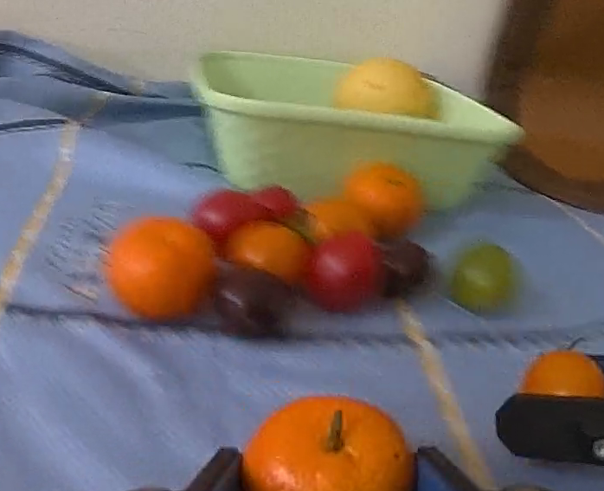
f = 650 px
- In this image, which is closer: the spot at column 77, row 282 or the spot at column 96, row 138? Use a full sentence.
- Between the spot at column 96, row 138 and the spot at column 77, row 282, the nearer to the camera turns out to be the spot at column 77, row 282.
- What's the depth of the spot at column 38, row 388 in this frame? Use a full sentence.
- The camera sees the spot at column 38, row 388 at a depth of 179 millimetres.
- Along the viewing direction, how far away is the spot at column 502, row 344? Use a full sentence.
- In camera coordinates, the spot at column 502, row 344 has a depth of 237 millimetres.
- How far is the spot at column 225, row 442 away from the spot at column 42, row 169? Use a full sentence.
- The real-world distance between the spot at column 225, row 442 and the spot at column 42, row 169 is approximately 197 millimetres.
